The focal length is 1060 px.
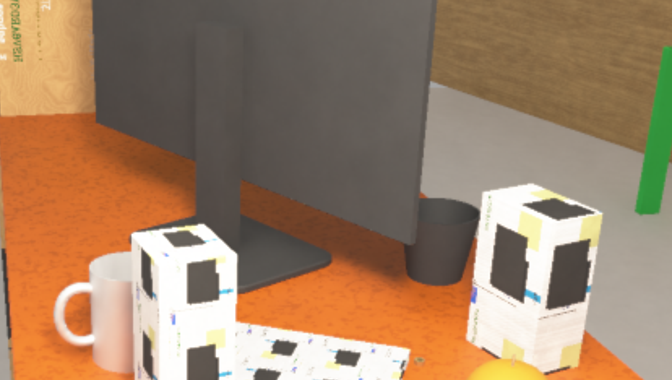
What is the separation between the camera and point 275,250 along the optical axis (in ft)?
4.222

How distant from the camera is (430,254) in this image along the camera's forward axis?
121.9 centimetres

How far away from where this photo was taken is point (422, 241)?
121.5 centimetres

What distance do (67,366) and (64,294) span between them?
3.00 inches

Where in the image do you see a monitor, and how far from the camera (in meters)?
(271, 46), 1.165 meters

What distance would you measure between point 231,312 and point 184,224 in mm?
529

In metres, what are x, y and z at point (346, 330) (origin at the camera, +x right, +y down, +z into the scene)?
(0.011, 0.147, 1.113)

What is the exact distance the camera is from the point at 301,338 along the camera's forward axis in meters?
1.061

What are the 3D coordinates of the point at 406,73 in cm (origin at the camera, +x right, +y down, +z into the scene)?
(6.6, -10.9, 103.5)

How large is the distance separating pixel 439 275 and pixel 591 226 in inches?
10.03

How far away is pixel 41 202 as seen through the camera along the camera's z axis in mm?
1440

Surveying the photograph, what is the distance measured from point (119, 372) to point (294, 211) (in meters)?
0.503

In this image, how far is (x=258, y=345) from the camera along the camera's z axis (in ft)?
3.417

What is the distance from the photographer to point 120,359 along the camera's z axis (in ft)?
3.249

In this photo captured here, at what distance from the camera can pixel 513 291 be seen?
3.403ft

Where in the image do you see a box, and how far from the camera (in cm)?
[184,338], 82.8 cm
